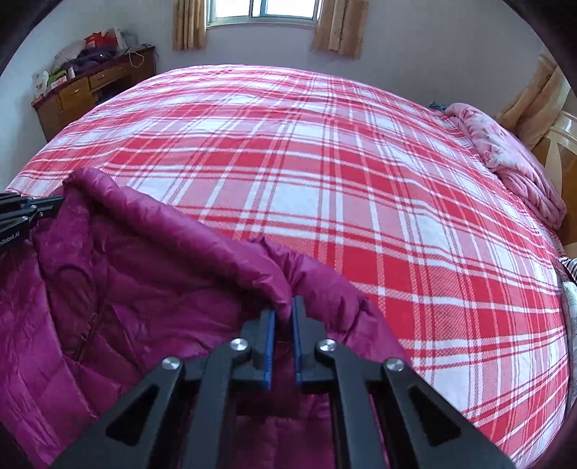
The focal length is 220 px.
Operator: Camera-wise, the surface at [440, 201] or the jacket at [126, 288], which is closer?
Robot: The jacket at [126, 288] is closest.
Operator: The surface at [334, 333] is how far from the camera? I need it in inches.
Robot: Estimated at 4.7 in.
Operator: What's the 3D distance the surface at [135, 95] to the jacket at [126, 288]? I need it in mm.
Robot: About 767 mm apart.
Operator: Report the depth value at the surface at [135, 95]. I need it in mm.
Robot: 497 mm.
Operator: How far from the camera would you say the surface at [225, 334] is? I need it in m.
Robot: Roughly 0.115 m.
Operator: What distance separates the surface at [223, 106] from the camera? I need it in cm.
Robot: Close to 37.9 cm.
